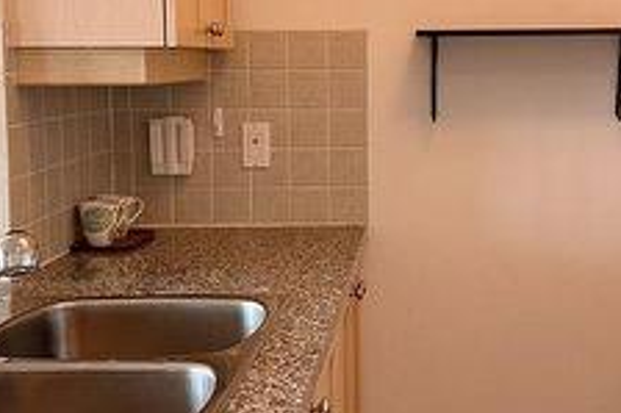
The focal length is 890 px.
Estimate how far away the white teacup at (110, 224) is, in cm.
205.9
